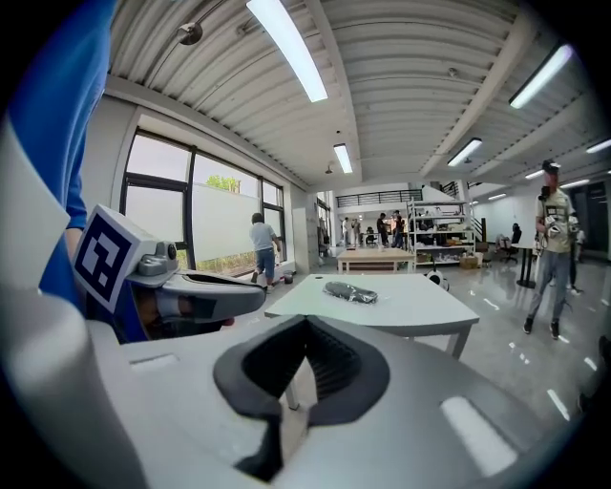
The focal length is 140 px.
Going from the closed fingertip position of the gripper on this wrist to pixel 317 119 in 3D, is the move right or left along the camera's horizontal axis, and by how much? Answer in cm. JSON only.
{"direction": "right", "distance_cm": 19.0}

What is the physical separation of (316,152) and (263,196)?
1.645 metres

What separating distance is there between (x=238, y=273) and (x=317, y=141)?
302.3 centimetres

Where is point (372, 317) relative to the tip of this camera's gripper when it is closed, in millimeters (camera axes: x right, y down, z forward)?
(248, 212, 352)

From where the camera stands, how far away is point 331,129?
2118 millimetres

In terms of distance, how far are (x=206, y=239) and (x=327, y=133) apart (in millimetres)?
2802

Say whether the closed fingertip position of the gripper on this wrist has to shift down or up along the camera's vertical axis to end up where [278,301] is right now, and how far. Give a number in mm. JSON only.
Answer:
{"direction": "down", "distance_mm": 218}

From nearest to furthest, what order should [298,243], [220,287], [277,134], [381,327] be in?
1. [220,287]
2. [381,327]
3. [277,134]
4. [298,243]

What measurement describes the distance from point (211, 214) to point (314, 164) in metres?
2.763

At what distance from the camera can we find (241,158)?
233.0cm

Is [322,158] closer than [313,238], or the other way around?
[322,158]

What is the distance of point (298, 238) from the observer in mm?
3962

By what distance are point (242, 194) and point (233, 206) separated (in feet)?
1.348

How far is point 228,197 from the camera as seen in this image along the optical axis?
2456mm

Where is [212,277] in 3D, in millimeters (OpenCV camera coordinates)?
(-120, 43, 163)

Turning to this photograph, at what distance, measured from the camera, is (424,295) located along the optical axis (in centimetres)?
54.5

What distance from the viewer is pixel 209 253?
2.106m

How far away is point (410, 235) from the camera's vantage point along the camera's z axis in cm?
379.7

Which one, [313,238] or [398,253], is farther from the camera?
[313,238]

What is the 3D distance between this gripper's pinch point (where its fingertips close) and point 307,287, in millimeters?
755

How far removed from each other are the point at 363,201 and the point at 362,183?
1.071 metres

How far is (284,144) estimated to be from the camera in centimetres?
251.9

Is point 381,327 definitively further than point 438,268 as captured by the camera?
No

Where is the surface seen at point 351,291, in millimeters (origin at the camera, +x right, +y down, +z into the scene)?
(215, 223, 639)

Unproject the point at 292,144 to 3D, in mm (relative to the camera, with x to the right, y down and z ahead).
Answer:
(-267, -1996, 2534)

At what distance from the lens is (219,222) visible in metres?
2.285

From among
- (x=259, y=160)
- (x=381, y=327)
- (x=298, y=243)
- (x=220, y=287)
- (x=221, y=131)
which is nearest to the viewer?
(x=220, y=287)
